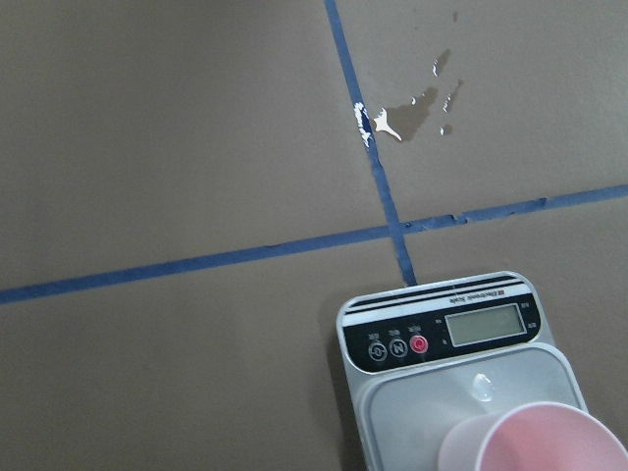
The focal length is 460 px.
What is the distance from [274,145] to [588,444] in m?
0.288

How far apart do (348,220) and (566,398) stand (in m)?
0.192

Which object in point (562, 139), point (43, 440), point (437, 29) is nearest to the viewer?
point (43, 440)

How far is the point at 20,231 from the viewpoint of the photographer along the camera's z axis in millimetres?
335

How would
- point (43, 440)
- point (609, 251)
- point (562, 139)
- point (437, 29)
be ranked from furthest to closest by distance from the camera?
point (437, 29)
point (562, 139)
point (609, 251)
point (43, 440)

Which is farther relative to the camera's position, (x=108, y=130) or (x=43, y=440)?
(x=108, y=130)

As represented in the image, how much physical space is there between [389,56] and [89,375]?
1.140 ft

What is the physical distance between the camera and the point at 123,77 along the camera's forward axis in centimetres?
37.9

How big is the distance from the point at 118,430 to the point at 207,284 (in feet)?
0.364

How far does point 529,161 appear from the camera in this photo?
0.381 metres

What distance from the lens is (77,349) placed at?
0.313 m

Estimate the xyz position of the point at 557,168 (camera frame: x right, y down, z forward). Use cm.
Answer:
(20.4, -5.9, 38.2)

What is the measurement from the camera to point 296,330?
32.6 centimetres

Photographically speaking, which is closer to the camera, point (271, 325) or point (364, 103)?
point (271, 325)

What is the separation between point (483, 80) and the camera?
0.402 meters

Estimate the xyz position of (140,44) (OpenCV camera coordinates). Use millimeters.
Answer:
(-148, -165, 389)

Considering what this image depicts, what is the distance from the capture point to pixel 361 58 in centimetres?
40.0

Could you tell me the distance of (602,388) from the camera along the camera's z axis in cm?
33.0

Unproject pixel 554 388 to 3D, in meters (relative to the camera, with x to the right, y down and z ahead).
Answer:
(0.159, 0.099, 0.302)

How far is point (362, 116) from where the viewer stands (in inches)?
15.09

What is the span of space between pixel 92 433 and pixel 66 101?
0.836 feet

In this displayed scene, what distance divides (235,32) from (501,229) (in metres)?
0.280
